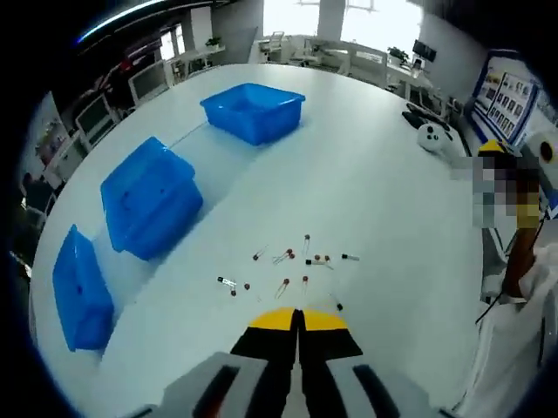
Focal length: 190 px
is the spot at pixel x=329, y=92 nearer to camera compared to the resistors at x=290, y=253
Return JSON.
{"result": false}

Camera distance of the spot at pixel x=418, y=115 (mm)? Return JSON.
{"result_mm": 387}

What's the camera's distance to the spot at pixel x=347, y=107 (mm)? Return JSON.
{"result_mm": 356}

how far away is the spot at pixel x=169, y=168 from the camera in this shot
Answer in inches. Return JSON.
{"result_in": 9.2}

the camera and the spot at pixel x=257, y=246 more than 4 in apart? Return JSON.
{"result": true}

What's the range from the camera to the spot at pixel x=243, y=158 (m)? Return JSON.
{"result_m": 0.250}

